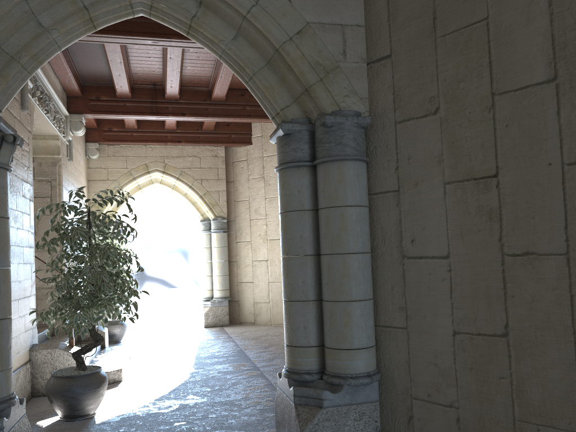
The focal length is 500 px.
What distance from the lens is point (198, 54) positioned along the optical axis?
5.49m

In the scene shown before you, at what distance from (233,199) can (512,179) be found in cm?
657

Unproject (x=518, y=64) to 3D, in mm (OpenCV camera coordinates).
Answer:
(945, -713, 2038)

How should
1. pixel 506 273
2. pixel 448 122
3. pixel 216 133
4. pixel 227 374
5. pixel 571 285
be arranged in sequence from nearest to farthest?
pixel 571 285 < pixel 506 273 < pixel 448 122 < pixel 227 374 < pixel 216 133

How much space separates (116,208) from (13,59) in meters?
5.81

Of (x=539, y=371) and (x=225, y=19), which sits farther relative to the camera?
(x=225, y=19)

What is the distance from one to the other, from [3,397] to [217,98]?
493cm

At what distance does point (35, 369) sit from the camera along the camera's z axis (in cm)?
408

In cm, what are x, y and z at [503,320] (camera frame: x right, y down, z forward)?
(90, 34, 209)

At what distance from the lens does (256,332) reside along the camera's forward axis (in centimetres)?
719

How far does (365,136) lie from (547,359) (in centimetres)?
135

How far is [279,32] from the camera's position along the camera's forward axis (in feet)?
7.96

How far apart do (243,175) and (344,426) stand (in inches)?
247

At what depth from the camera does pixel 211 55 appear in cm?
552

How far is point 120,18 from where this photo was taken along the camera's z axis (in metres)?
2.47

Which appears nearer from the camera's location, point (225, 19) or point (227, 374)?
point (225, 19)

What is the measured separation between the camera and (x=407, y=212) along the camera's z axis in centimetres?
244

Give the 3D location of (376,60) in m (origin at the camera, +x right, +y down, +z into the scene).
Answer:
(0.45, -0.92, 2.57)

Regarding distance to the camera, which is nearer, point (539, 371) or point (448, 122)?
point (539, 371)

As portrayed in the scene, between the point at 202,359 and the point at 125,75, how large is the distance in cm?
324

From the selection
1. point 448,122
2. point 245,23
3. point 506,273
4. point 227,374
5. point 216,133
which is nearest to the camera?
point 506,273

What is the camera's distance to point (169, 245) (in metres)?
9.73

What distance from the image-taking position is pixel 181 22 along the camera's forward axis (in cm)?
251
